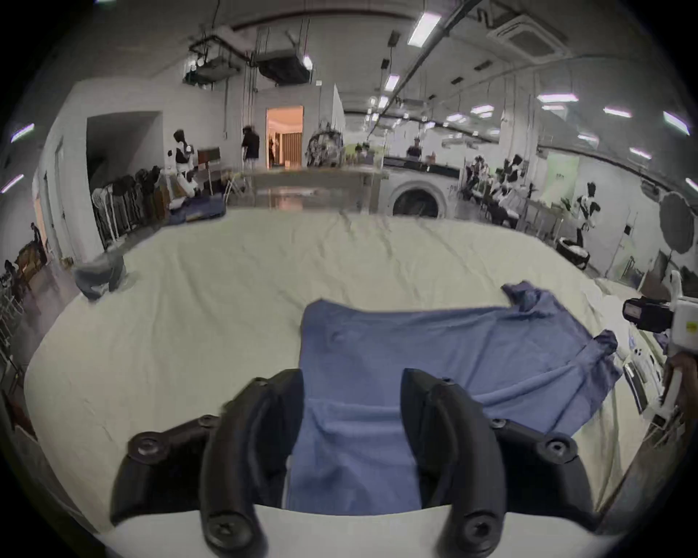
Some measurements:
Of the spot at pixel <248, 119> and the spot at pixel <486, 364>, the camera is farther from the spot at pixel <248, 119>.
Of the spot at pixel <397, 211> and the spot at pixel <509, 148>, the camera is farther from the spot at pixel <509, 148>.
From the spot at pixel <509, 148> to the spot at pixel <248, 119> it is 305.6 in.
